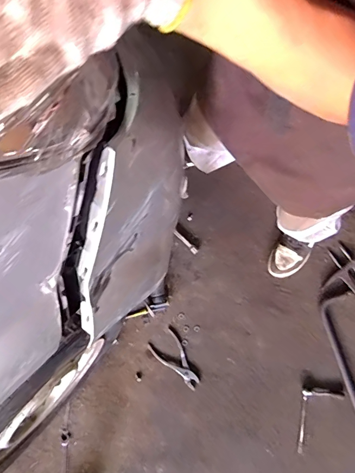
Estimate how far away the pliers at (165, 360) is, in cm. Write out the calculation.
Opposite edges: (152, 343), (190, 389)
Physical size across the view ~ 20.1 cm
Apparent size = sqrt((190 - 152)**2 + (389 - 343)**2) = 60 px
Focal length ~ 390 px
Depth = focal length * physical size / apparent size = 390 * 20.1 / 60 = 130.7 cm
